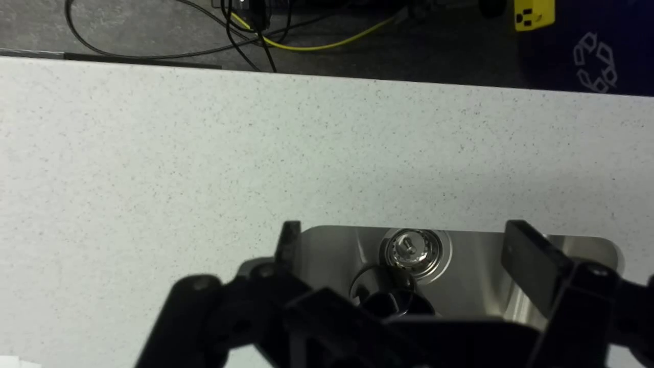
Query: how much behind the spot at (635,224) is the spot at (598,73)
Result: 0.467 metres
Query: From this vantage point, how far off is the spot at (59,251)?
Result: 0.400 metres
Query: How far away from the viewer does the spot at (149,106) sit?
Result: 0.360 metres
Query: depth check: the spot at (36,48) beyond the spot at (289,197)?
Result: yep
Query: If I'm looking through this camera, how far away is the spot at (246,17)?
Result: 1.172 metres
